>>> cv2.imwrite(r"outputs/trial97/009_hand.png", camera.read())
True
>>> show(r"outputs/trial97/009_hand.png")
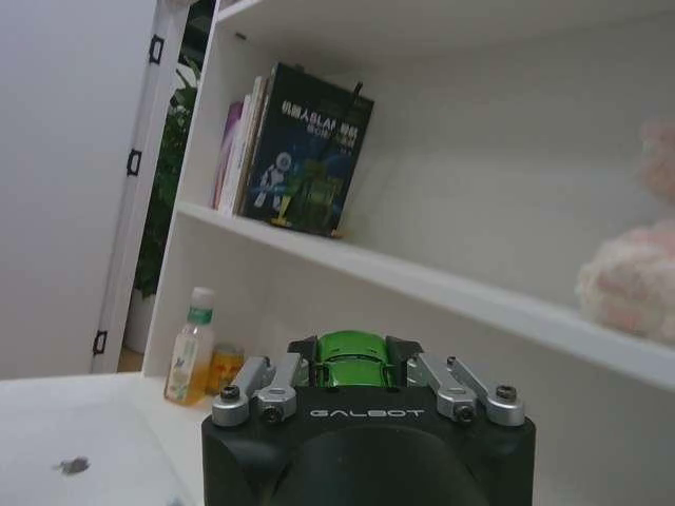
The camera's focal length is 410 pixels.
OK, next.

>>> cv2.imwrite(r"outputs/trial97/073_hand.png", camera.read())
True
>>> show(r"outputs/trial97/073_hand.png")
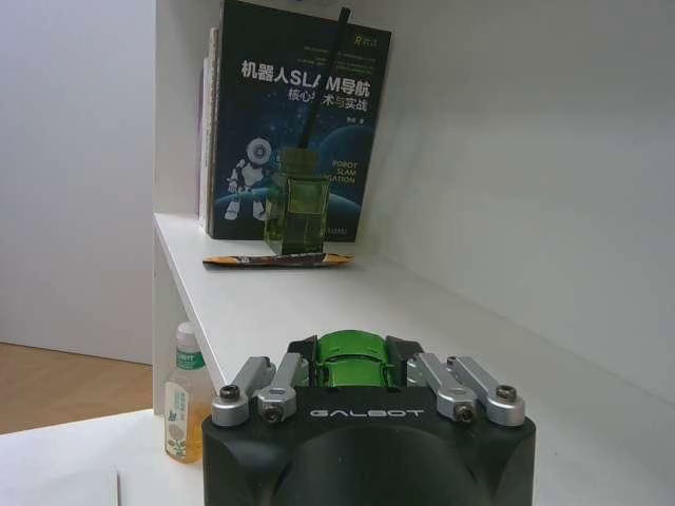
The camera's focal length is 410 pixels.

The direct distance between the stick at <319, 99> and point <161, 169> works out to 29 cm.
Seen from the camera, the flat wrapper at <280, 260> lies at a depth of 41 cm.
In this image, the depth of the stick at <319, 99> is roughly 42 cm.
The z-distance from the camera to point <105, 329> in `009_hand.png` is 208 cm.
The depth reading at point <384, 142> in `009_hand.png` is 72 cm.
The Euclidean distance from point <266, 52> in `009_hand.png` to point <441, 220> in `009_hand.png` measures 50 cm.
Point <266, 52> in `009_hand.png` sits 81 cm from the camera.
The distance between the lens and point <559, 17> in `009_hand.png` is 48 cm.
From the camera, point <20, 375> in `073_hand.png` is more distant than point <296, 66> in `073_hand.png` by 120 cm.
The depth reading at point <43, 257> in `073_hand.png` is 176 cm.
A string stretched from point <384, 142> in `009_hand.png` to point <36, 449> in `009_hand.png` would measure 67 cm.
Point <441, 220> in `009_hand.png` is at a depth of 61 cm.
